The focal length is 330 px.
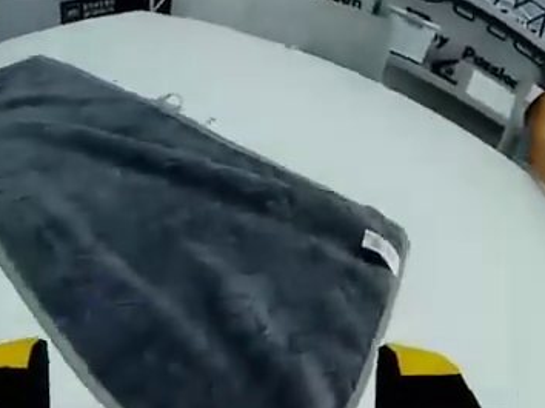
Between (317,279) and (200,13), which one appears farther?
(200,13)

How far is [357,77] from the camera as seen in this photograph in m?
0.805

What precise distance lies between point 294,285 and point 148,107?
310 millimetres

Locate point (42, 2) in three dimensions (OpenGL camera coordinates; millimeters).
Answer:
(-1539, 1430, -1502)

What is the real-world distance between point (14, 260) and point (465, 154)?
0.781 metres

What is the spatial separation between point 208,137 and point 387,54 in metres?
1.604

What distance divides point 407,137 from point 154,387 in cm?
58.0

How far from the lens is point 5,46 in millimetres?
530

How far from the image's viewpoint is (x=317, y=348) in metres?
0.218

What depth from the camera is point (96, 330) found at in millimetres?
184

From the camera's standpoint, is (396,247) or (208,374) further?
(396,247)

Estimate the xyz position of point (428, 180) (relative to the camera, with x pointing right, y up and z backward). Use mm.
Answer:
(253, 34, -477)

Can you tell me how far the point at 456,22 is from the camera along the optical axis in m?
2.079

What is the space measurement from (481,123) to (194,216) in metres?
2.598

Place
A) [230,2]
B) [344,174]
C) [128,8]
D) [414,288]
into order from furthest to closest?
[230,2]
[128,8]
[344,174]
[414,288]

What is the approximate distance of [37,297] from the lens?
0.185 meters

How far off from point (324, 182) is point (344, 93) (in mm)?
363

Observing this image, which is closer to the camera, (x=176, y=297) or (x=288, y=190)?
(x=176, y=297)

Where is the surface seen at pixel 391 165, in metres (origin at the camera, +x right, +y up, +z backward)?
(0.186, 0.057, -0.476)

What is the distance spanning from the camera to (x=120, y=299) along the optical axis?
20.2 cm

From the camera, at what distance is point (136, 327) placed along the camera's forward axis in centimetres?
19.3

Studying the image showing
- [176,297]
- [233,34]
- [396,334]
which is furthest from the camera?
[233,34]

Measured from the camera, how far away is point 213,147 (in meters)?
0.368
